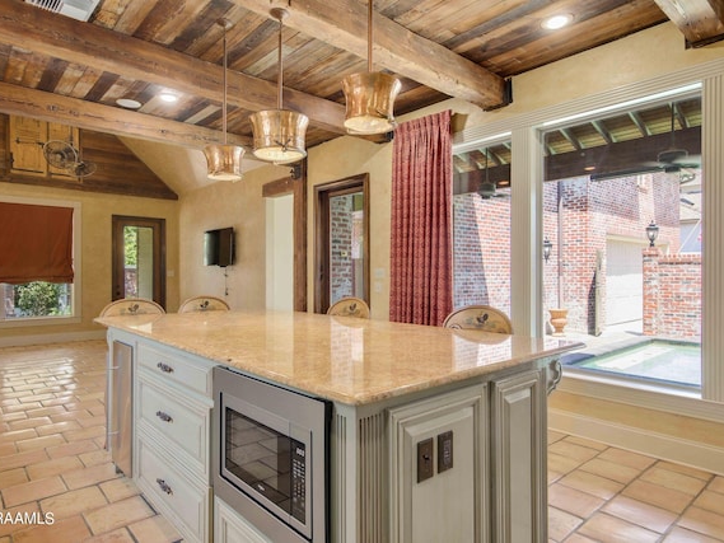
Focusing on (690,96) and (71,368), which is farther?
(71,368)

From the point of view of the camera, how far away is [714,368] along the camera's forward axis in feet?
8.60

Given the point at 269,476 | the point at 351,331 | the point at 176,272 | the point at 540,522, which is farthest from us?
the point at 176,272

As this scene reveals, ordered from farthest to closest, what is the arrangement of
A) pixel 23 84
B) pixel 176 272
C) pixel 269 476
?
pixel 176 272 → pixel 23 84 → pixel 269 476

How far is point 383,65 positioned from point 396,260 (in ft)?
5.75

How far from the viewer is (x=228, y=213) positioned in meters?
6.97

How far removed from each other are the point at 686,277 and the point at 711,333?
410 millimetres

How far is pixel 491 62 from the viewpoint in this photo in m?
3.29

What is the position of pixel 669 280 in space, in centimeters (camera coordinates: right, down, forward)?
(202, 6, 302)

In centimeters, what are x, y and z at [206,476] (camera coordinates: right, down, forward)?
(-58, 76, 165)

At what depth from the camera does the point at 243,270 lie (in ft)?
21.7

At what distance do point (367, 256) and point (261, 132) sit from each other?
8.34ft

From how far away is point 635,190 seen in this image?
3.28 m

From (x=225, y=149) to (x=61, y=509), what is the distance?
210cm

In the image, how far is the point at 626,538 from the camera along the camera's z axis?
6.49 feet

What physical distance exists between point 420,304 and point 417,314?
0.09m

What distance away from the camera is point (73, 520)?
209 centimetres

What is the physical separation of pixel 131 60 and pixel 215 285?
481cm

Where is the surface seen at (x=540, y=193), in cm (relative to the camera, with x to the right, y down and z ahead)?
(136, -59, 348)

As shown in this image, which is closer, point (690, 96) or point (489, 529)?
point (489, 529)

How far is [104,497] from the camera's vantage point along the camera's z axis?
2.30 metres

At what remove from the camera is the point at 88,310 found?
7415 millimetres
